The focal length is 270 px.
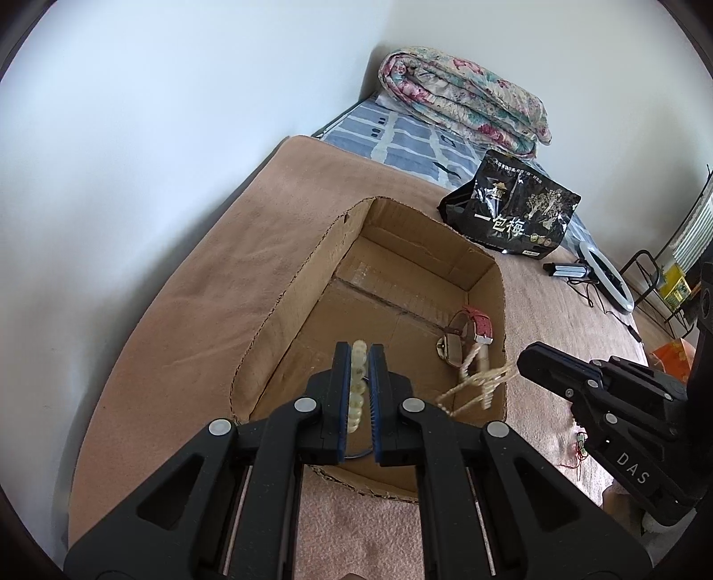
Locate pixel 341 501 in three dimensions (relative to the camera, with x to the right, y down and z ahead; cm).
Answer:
(-1.2, 16.1, 15.4)

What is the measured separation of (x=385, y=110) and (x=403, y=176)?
622mm

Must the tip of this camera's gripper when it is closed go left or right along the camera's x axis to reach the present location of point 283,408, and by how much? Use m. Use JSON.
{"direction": "left", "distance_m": 0.022}

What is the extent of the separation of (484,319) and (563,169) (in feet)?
5.694

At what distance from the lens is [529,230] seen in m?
0.388

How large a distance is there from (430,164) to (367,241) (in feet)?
1.266

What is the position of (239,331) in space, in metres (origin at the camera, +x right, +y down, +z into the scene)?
(-0.100, 0.042, 0.216)

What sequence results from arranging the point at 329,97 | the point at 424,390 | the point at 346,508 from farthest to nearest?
the point at 329,97 > the point at 424,390 > the point at 346,508

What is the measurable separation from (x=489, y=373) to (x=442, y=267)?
15.1 cm

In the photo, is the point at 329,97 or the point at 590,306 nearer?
the point at 590,306

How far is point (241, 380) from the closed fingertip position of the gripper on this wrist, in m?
0.070

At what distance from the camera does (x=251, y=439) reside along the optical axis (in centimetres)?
6.7

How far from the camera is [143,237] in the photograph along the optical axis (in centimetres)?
19.2

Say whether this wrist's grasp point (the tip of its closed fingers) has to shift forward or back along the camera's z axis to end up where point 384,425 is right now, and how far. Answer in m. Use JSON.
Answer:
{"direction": "back", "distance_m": 0.059}

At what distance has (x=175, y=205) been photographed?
227 millimetres

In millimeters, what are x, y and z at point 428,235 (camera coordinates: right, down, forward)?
(81, -53, 303)

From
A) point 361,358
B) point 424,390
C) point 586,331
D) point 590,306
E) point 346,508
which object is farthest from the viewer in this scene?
point 590,306

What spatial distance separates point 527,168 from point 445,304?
0.240 metres

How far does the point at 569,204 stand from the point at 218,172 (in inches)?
21.26

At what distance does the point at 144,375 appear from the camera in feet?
0.531

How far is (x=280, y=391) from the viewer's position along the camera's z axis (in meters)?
0.188

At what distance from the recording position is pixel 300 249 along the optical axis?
0.298 metres

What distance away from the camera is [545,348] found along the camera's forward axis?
13.0 centimetres

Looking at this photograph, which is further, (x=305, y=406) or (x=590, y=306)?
(x=590, y=306)

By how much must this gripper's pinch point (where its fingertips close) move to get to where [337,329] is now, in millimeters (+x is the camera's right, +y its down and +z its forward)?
(-18, 7, 110)

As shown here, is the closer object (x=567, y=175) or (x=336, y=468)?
(x=336, y=468)

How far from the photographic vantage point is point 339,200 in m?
0.376
